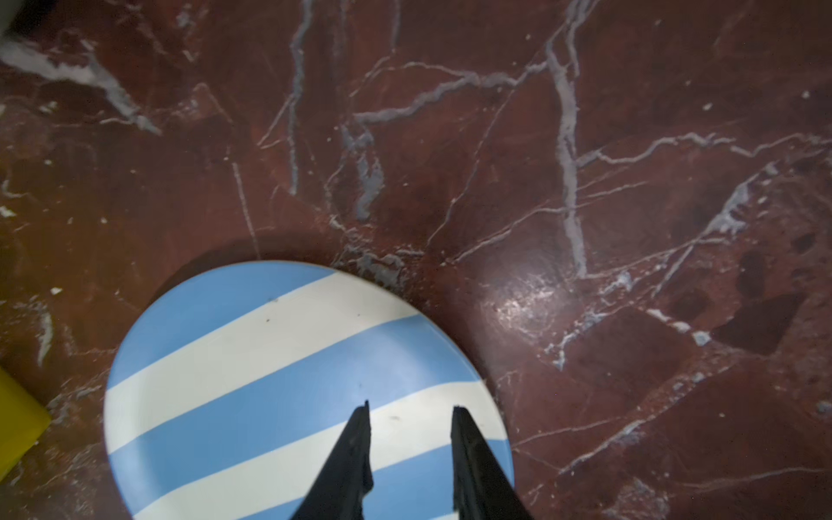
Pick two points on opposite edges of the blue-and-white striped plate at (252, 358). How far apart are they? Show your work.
True span ≈ 18.2 cm
Edge pixels: (106, 390), (487, 390)
Span in pixels = 487 - 106 = 381 px
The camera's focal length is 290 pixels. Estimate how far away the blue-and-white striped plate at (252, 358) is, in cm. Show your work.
Depth = focal length * true span / span in pixels = 290 * 18.2 / 381 = 13.9 cm
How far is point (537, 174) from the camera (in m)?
0.114
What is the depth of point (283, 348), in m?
0.135
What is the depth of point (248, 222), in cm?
13.0
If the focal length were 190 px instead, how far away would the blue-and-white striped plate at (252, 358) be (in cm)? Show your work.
Depth = focal length * true span / span in pixels = 190 * 18.2 / 381 = 9.1 cm
